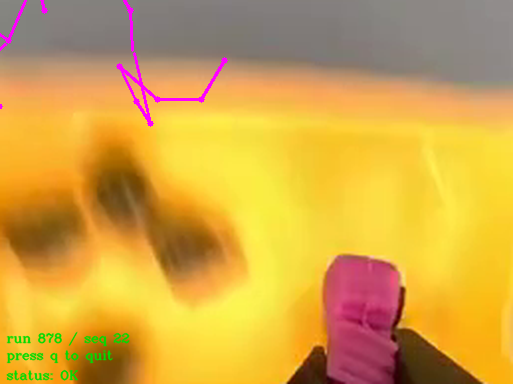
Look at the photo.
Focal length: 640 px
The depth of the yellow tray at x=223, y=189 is 186 mm.
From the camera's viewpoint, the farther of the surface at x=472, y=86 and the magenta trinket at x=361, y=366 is the surface at x=472, y=86.
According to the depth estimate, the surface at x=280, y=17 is 186 mm from the camera.
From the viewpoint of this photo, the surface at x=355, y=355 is 92 mm away.
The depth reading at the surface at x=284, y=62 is 188 mm.
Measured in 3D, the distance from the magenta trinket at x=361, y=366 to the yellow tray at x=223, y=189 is 102 mm.
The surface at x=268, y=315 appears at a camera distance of 194 mm.
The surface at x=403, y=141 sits 189 mm from the camera.
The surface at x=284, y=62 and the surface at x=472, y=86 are 59 mm apart.
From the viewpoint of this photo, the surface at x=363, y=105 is 192 mm away.
